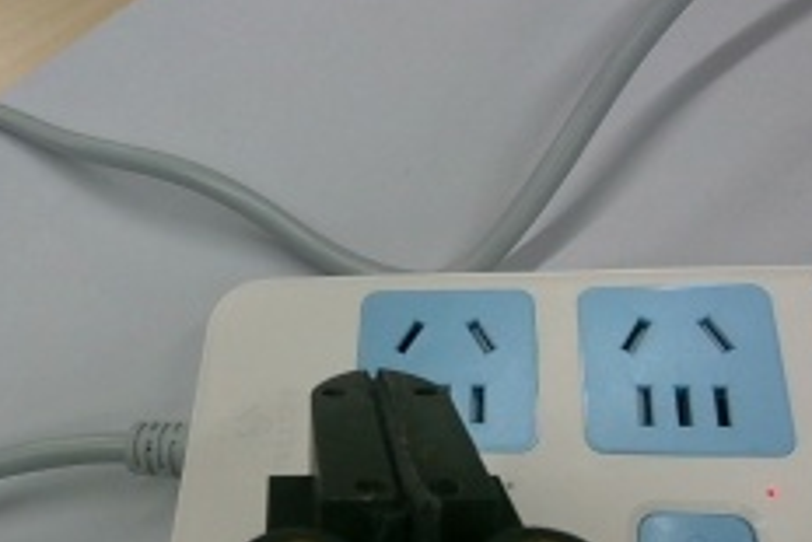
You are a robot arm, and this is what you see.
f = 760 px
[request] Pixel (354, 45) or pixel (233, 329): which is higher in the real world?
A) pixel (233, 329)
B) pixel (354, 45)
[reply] A
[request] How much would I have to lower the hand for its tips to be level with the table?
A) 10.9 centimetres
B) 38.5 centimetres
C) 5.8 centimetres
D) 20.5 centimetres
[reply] C
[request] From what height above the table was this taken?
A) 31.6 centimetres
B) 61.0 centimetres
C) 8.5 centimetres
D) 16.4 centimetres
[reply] D
